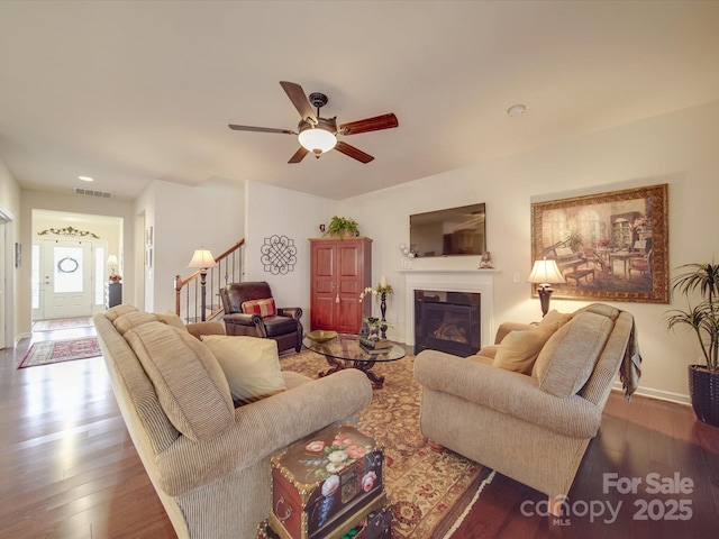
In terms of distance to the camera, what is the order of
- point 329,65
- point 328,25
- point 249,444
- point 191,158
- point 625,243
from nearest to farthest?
point 249,444
point 328,25
point 329,65
point 625,243
point 191,158

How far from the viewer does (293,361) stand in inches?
155

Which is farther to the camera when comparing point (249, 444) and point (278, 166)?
point (278, 166)

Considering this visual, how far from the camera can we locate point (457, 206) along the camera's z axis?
4148 millimetres

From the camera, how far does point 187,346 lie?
3.68 feet

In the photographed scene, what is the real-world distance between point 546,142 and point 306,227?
3.93m

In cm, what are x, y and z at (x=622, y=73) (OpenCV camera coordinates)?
(195, -145, 214)

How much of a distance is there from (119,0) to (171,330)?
181 cm

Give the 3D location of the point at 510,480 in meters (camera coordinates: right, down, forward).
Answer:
(0.91, 1.28, 1.75)

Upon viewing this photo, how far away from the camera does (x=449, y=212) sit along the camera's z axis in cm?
417

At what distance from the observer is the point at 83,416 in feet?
8.08

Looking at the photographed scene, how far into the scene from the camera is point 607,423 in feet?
7.77

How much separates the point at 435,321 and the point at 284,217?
3162 mm

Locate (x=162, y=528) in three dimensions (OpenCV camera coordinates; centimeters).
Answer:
(-95, 125, 139)

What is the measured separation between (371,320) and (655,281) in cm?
278

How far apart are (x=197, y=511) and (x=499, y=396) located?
1442 millimetres

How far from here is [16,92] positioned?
236cm

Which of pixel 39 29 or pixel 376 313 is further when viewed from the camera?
pixel 376 313

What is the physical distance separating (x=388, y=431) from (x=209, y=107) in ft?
10.2

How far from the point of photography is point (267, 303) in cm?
443

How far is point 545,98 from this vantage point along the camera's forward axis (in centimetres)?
243

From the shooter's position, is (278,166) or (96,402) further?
(278,166)

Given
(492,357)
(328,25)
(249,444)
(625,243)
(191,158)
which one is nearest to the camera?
(249,444)
